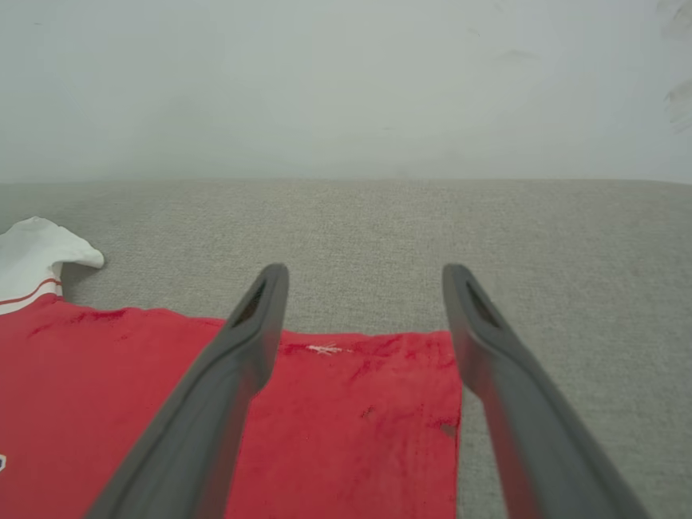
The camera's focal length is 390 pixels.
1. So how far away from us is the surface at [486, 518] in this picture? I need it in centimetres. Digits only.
16.0
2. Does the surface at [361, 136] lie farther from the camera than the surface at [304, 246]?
Yes.
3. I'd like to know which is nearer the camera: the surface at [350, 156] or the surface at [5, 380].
surface at [5, 380]
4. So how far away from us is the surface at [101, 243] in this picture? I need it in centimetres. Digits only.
35.0
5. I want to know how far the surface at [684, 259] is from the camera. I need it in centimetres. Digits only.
26.0
